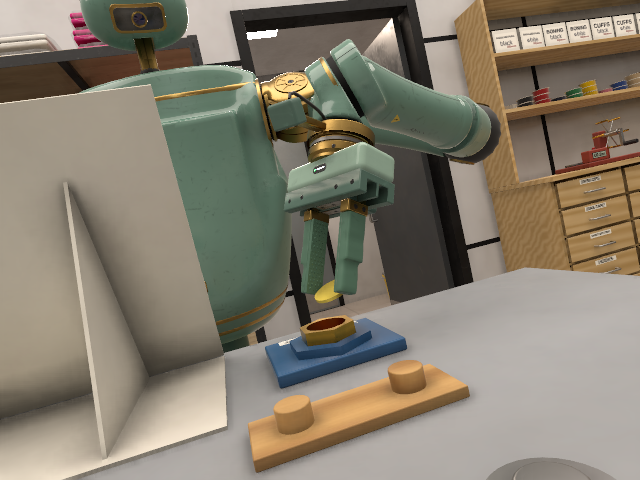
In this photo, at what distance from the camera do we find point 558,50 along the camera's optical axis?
7.506 ft

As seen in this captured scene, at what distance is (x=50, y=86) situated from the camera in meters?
1.73

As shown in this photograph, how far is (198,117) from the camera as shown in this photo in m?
0.69

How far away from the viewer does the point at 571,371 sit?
0.27 metres

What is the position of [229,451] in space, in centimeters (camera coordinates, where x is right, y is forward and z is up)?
(-5.8, 26.1, -13.5)

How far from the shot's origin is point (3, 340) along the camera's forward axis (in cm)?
38.3

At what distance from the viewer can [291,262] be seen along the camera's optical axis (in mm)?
2120

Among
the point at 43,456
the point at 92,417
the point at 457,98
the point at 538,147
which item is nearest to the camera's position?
the point at 43,456

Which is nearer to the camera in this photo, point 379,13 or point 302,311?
point 302,311

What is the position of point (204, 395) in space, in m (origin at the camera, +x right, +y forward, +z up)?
(-0.102, 0.362, -0.138)

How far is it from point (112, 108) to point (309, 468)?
0.29m

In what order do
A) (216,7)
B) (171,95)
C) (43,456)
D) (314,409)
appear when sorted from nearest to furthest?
1. (314,409)
2. (43,456)
3. (171,95)
4. (216,7)

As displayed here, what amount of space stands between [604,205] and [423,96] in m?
2.02

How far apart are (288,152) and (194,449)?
14.419 feet

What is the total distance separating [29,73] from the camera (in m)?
1.58

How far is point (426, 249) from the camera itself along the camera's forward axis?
8.504 ft

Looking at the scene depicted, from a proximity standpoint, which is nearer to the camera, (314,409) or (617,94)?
(314,409)

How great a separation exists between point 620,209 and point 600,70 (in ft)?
3.69

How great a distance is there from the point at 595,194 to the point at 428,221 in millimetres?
852

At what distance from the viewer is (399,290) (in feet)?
10.20

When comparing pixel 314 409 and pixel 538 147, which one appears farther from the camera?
pixel 538 147

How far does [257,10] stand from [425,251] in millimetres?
1676

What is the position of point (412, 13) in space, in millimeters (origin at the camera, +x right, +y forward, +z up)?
(519, 2297, 1272)
